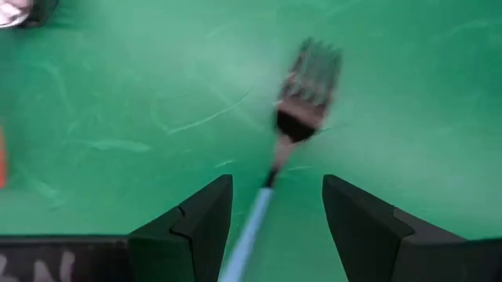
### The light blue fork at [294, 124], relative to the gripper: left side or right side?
Right

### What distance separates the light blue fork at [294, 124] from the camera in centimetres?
Roughly 15.0 cm

